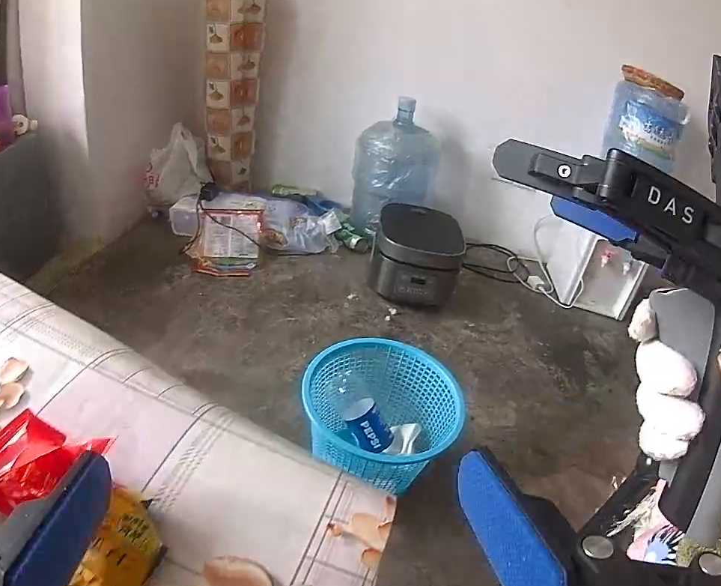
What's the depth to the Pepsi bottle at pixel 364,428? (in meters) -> That's 0.740 meters.
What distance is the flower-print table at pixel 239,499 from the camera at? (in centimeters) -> It's 24.2 centimeters away.
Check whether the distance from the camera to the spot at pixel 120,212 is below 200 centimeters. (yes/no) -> yes
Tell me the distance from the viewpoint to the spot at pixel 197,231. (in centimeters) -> Roughly 134.1 centimeters from the viewpoint.
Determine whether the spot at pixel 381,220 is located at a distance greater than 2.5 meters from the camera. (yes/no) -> no
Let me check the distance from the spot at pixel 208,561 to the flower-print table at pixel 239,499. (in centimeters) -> The distance is about 4.5 centimeters.
